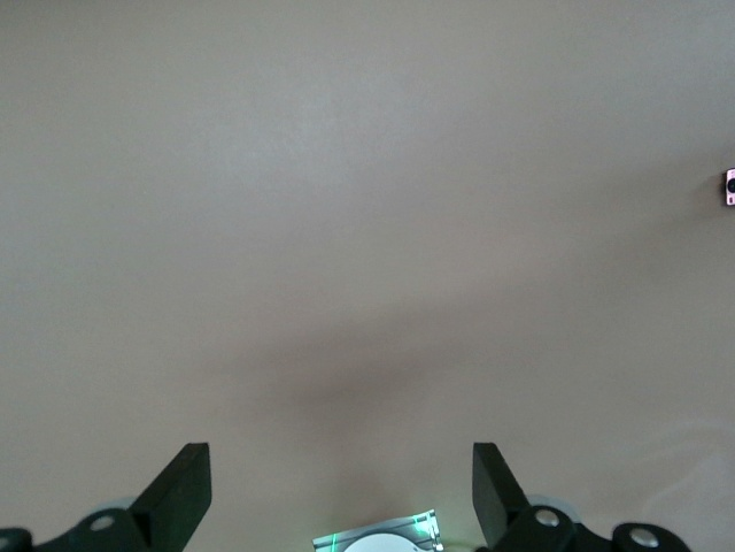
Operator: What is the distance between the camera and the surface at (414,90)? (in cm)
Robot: The surface at (414,90) sits about 58.7 centimetres away.
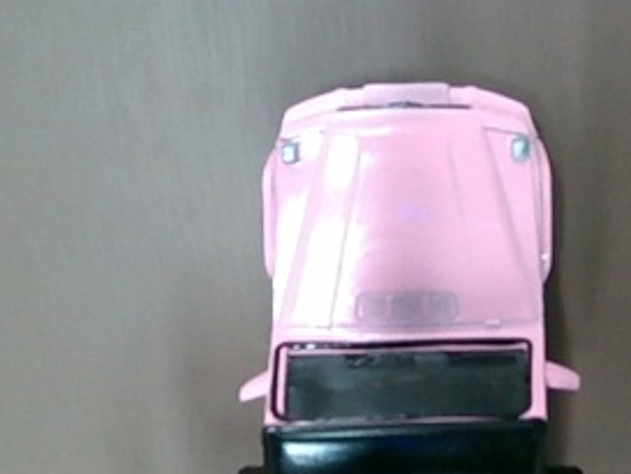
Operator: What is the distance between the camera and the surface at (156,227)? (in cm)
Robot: The surface at (156,227) sits about 18.4 centimetres away.
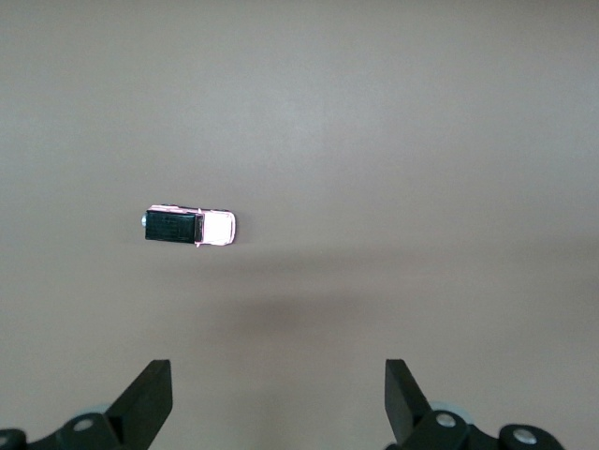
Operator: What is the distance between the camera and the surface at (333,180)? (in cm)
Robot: The surface at (333,180) sits about 55.2 centimetres away.
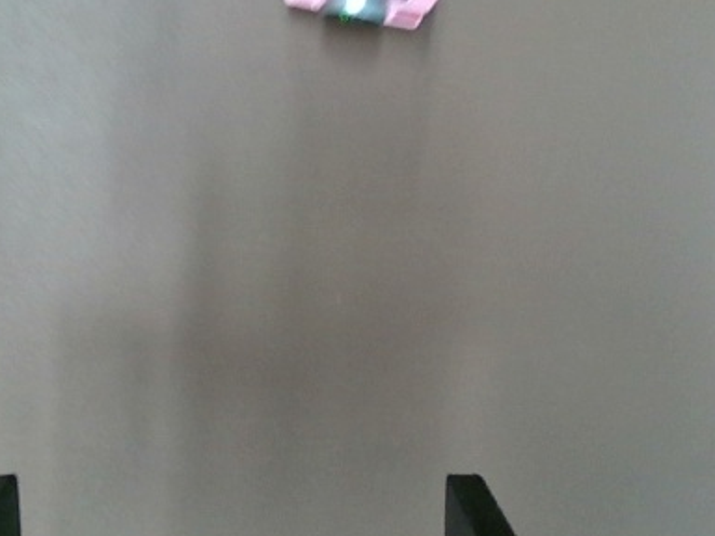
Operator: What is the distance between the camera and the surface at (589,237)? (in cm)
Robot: The surface at (589,237) sits about 29.2 centimetres away.
